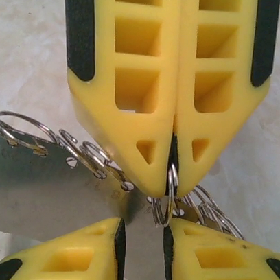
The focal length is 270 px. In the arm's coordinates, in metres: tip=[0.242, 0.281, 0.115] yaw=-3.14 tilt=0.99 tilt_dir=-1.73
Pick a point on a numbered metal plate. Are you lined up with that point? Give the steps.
Numbered metal plate: pixel (14, 182)
Spot straight below the gripper: (141, 234)
Offset right in the image ≈ -0.047 m
Offset up in the image ≈ 0.016 m
Image right, in the arm's axes = (cos(yaw), sin(yaw)) = (cos(-3.14), sin(-3.14)) = (-1.000, -0.002)
Image up, in the arm's axes = (-sin(yaw), cos(yaw)) = (0.002, -1.000)
Move = offset right · image right + offset up · image up = -0.047 · (-1.000, -0.002) + 0.016 · (0.002, -1.000) = (0.047, -0.016) m
Goal = tip + move = (0.242, 0.281) + (0.047, -0.016) = (0.289, 0.265) m
Distance to move = √(0.047² + (-0.016)²) = 0.050 m
Lined up (within 0.02 m)? 0.050 ≥ 0.02, so no
